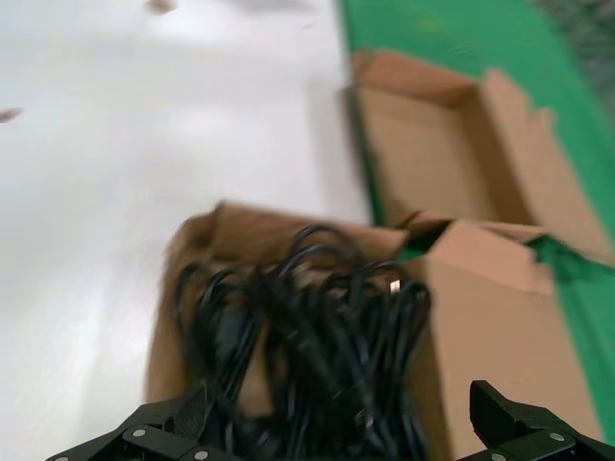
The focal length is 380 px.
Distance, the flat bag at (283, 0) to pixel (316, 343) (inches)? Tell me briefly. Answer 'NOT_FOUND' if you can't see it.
NOT_FOUND
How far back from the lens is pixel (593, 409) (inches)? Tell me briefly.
Estimated at 15.3 in.
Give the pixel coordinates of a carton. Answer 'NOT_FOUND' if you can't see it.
(169, 317)
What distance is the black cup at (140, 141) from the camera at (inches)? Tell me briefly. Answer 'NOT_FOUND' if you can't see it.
NOT_FOUND
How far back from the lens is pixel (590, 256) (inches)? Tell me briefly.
Estimated at 18.3 in.
